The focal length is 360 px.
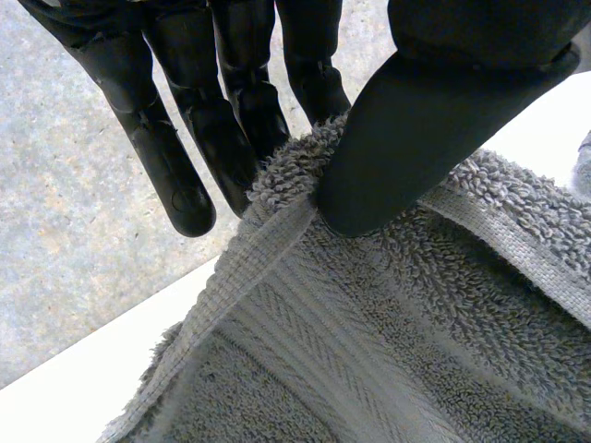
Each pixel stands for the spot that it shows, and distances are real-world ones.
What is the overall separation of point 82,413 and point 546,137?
25.90 inches

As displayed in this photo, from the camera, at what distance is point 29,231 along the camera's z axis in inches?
19.85

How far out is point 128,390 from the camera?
1.242 ft

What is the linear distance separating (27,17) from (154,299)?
0.427 metres

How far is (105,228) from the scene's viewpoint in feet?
1.800

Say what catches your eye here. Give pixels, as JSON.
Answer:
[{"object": "towel", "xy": [369, 350]}]

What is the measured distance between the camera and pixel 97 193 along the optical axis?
0.538 m

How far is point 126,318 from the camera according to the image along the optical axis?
548 mm

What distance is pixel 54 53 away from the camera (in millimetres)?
495

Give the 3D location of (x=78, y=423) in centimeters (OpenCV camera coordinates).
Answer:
(-22.0, 20.1, 36.3)

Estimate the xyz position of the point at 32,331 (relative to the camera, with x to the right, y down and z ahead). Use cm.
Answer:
(-38.1, 15.5, 51.9)

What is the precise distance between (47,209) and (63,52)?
222 millimetres

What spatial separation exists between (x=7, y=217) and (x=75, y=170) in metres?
0.106

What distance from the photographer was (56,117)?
50.5 centimetres

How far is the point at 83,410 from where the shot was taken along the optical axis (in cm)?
37.8
